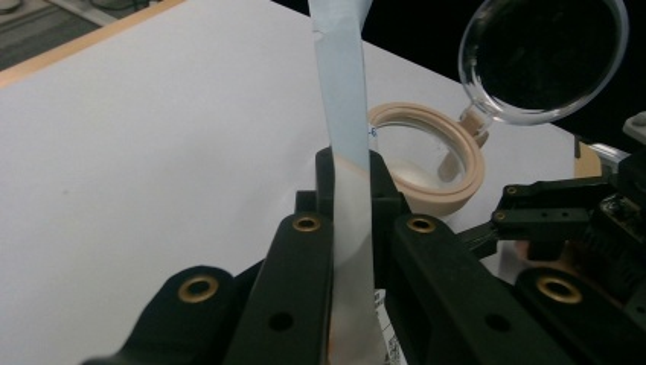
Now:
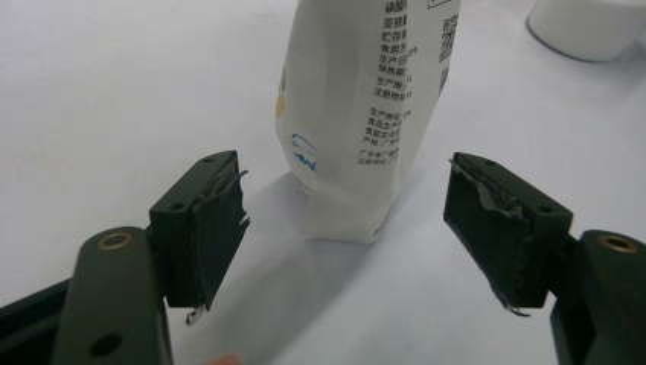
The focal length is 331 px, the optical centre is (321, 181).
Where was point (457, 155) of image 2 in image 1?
on the gripper
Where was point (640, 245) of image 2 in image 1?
on the gripper
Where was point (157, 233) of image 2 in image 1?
on the gripper
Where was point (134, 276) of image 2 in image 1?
on the gripper
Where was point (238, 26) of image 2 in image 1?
out of view
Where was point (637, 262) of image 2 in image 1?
on the gripper
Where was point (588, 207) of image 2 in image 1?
out of view
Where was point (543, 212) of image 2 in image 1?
on the gripper
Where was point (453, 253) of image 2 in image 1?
out of view
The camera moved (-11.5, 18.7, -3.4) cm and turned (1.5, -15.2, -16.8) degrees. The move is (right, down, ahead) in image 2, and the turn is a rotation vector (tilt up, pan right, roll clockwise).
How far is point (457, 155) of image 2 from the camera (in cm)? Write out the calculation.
Match in image 1: it moves with the camera, so can't triangulate
Depth ≈ 9.9 cm
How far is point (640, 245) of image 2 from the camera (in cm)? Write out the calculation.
Match in image 1: it moves with the camera, so can't triangulate
Depth ≈ 6.6 cm
